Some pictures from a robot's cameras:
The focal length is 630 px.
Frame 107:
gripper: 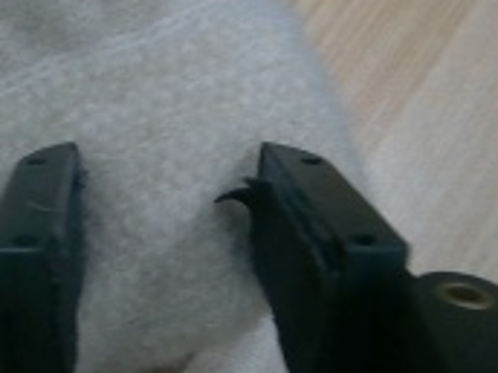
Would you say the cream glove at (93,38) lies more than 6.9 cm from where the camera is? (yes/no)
Yes
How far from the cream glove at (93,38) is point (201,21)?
1.7 cm
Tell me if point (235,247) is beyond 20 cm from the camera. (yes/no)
No
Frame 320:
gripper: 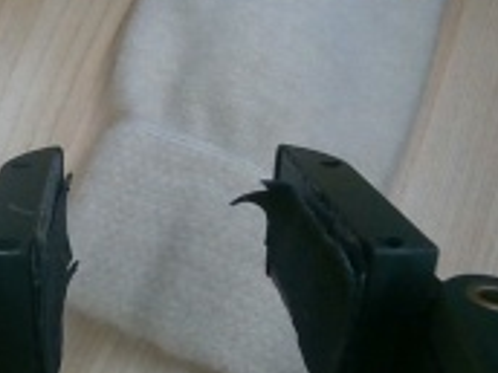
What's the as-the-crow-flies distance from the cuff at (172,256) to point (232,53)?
5.8 cm
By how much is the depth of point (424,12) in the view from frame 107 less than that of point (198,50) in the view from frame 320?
2.6 cm
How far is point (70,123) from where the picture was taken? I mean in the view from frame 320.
18.2 cm
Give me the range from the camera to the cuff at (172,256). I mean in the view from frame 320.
15.6 cm
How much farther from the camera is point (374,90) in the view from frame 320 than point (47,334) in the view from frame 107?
12.6 cm
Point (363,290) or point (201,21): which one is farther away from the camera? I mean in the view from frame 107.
Point (201,21)
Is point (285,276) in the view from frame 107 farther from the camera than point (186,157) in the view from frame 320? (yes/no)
No
